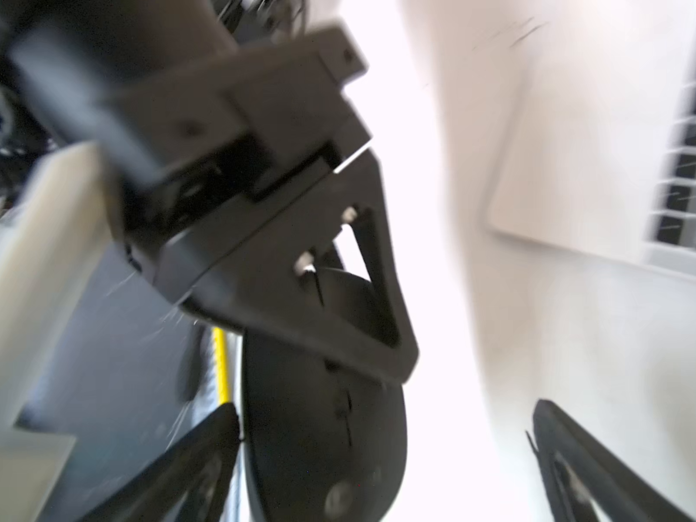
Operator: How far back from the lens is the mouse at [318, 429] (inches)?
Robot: About 4.0 inches.
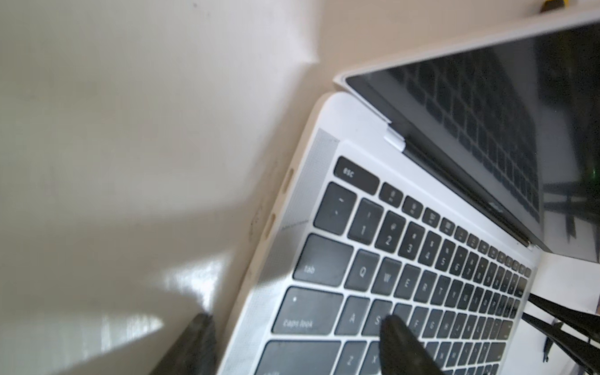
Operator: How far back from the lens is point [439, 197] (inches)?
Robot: About 6.0 inches.
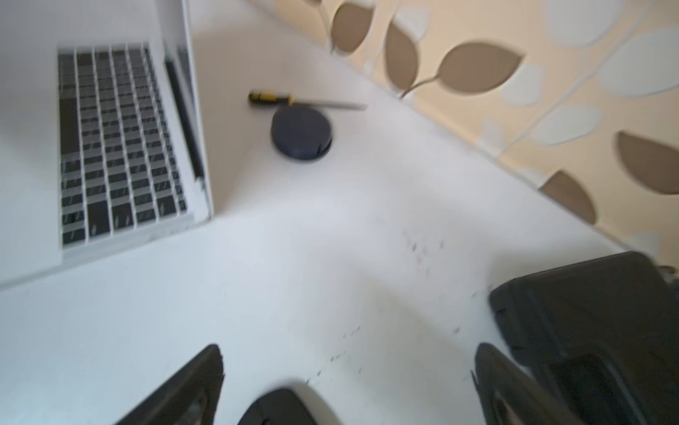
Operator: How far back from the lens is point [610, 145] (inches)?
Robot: About 13.3 inches.
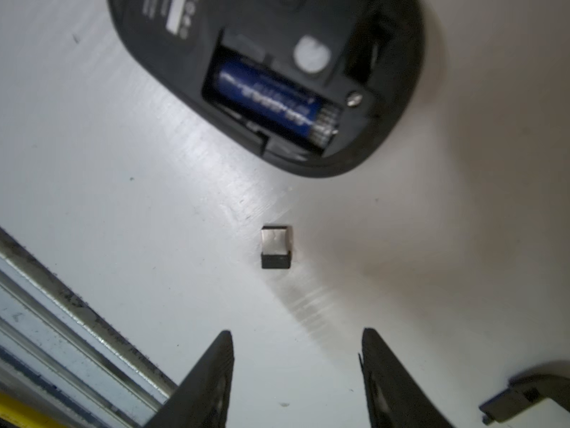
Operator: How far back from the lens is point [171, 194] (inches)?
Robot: About 4.5 inches.
